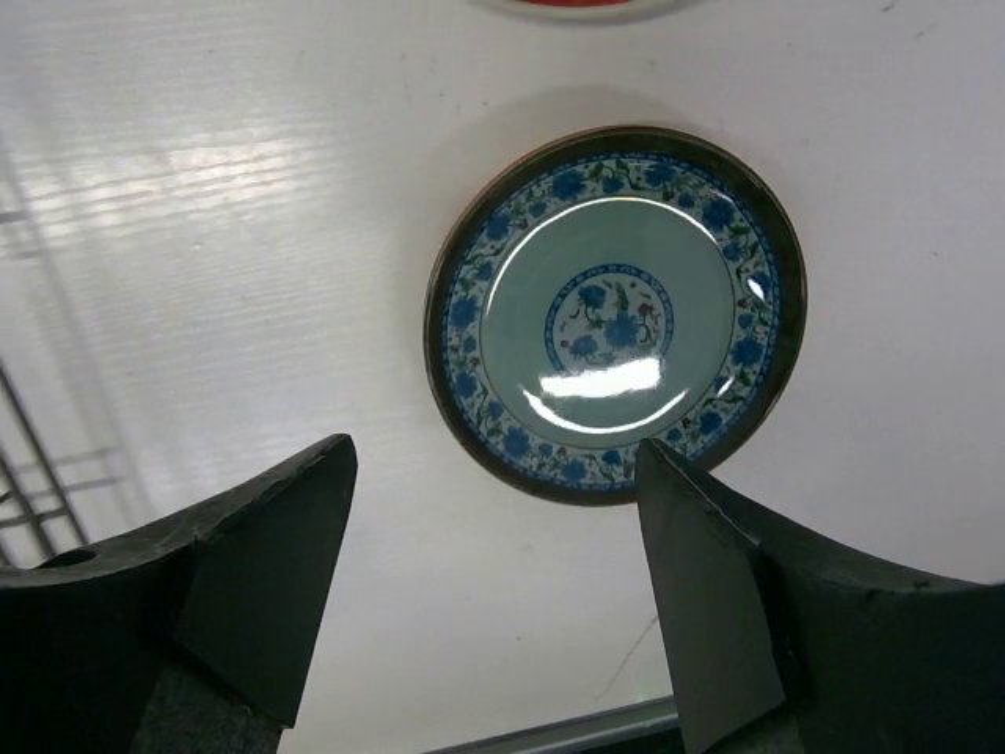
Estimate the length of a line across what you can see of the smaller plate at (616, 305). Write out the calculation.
True size ≈ 15.3 cm
Opposite edges: (432, 384), (795, 239)
Apparent size = √((795 - 432)² + (384 - 239)²) = 391 px
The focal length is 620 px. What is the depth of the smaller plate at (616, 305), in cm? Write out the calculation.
Distance from the camera = focal length × true size / apparent size = 620 × 15.3 / 391 = 24.3 cm
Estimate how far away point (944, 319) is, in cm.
28.5
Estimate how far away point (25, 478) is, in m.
0.25
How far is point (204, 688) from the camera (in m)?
0.08
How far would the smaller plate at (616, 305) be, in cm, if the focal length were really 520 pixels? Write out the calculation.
Distance from the camera = focal length × true size / apparent size = 520 × 15.3 / 391 = 20.3 cm
